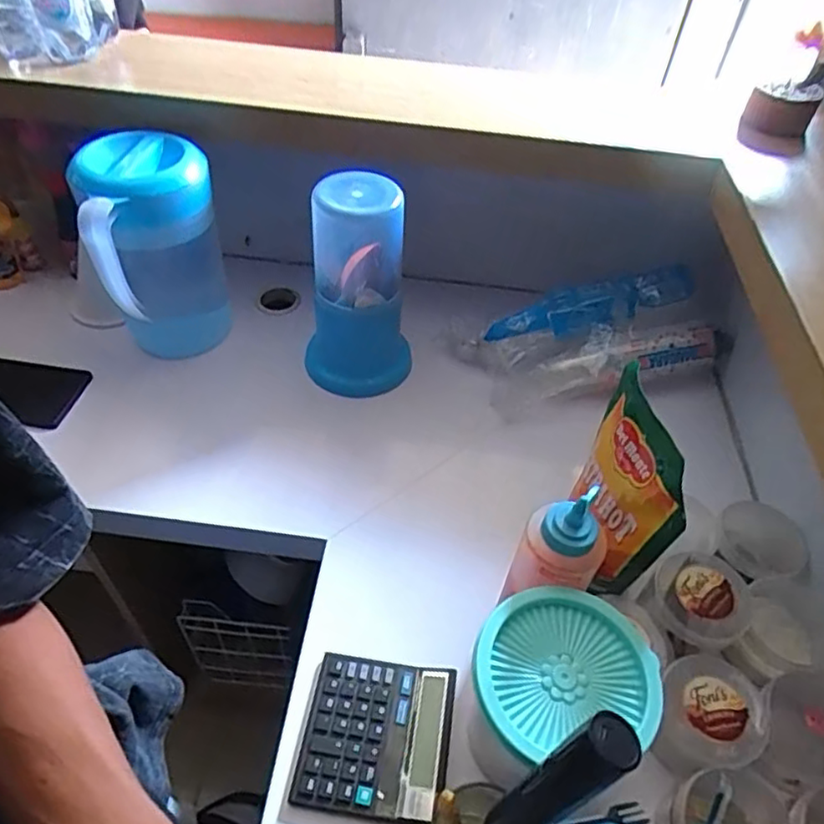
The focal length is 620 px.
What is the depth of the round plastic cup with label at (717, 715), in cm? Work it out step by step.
Edges: (688, 655), (688, 776)
True span ≈ 10.9 cm
Span in pixels = 776 − 655 = 121 px
Distance = focal length × true span ÷ span in pixels = 620 × 10.9 ÷ 121 = 55.9 cm
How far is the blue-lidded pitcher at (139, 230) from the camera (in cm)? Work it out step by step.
Edges: (130, 131), (168, 358)
True span ≈ 29.6 cm
Span in pixels = √((168 − 130)² + (358 − 131)²) = 230 px
Distance = focal length × true span ÷ span in pixels = 620 × 29.6 ÷ 230 = 79.8 cm
